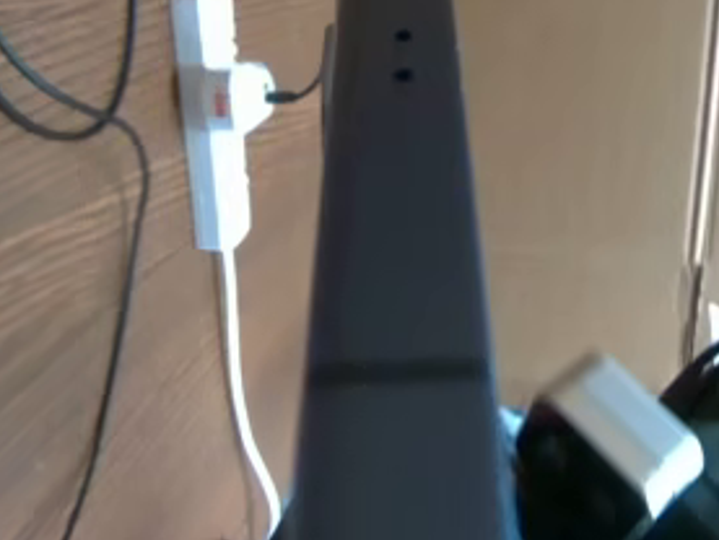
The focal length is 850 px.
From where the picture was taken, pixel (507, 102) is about 98.1 cm away.
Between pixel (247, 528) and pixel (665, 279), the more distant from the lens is pixel (665, 279).
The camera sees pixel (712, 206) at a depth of 95.8 cm.
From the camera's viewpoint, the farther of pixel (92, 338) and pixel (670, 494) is pixel (92, 338).
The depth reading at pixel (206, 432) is 74.0 cm.
